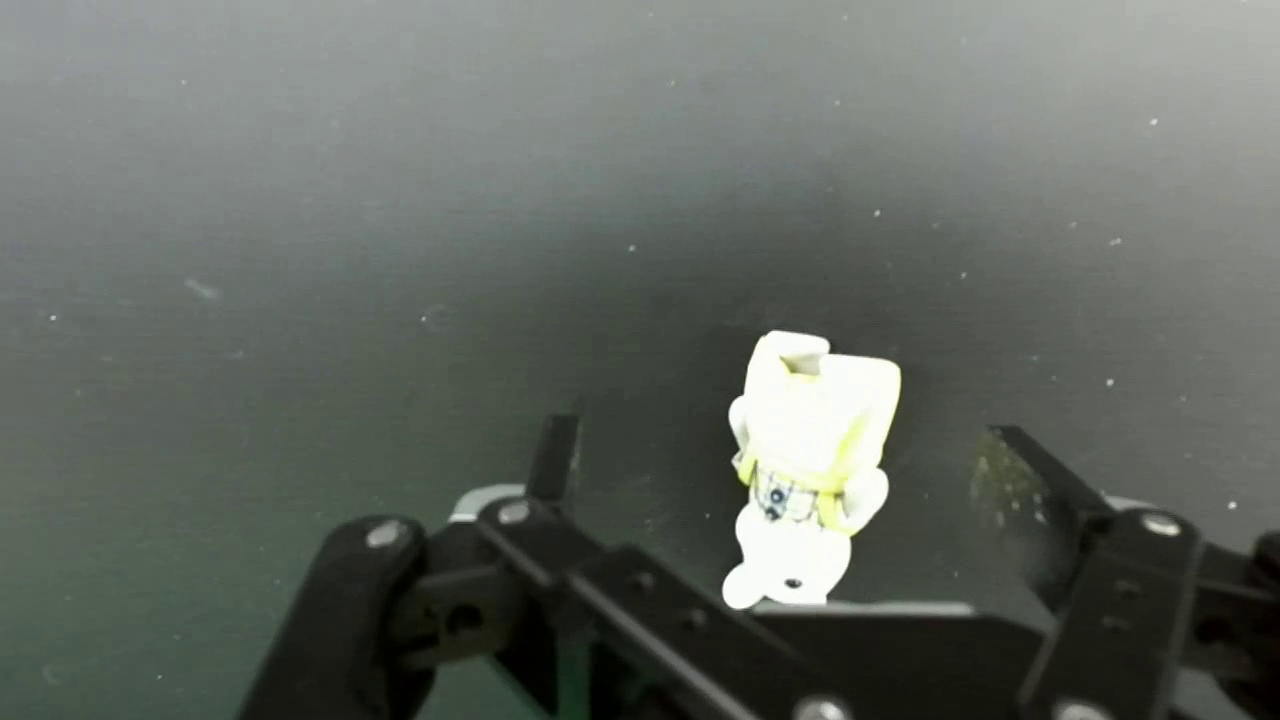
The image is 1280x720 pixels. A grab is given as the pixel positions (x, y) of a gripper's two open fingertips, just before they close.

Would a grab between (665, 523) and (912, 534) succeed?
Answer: Yes

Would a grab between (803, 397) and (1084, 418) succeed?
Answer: No

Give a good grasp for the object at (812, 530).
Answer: [[701, 464], [902, 481]]

